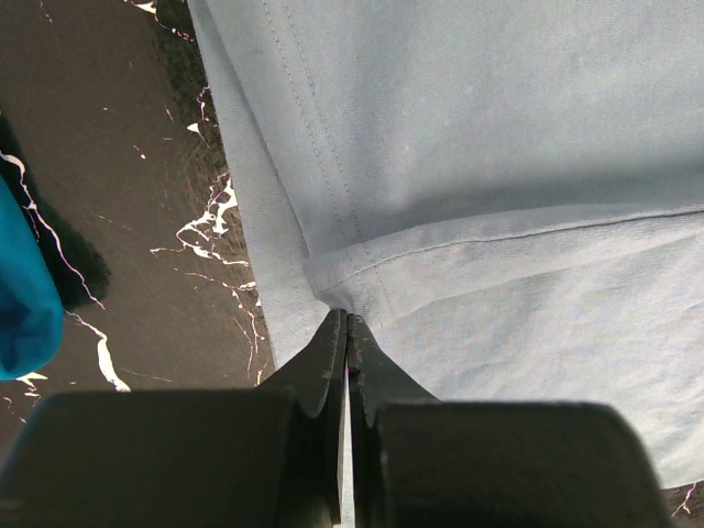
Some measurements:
* **depth to point <600, 199>:** 6.9 inches
* **distance to point <473, 397> minus distance to point <88, 275>:** 1.7 inches
* **point <345, 139> → point <473, 397> length:** 5.7 inches
* **point <633, 270> vs point <345, 139> farther:** Point <633, 270>
* **camera-to-point <450, 273> distance:** 7.1 inches
* **camera depth of point <601, 201>:** 6.9 inches
